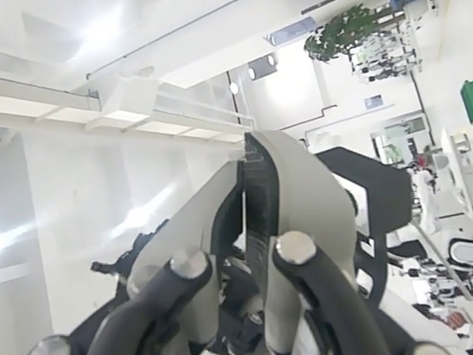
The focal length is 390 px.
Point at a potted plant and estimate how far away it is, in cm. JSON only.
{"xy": [351, 25], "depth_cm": 525.3}
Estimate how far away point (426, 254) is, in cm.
257.2
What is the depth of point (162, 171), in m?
6.73
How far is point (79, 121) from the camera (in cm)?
559.8
